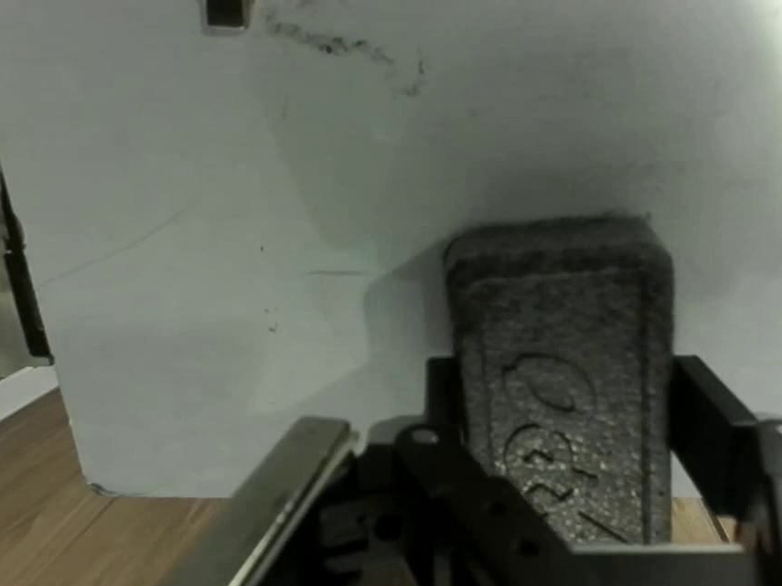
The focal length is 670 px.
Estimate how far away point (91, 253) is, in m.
0.189
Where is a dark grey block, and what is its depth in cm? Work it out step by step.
Location: (566, 367)
Endpoints: (460, 380), (669, 380)
Size in pixels = 669 - 460 = 209 px
Physical size ~ 4.8 cm
Depth = focal length * physical size / size in pixels = 670 * 4.8 / 209 = 15.4 cm
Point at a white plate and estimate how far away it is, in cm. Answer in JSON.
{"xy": [166, 211], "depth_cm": 18.2}
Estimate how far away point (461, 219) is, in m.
0.173
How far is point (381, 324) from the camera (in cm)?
18.4
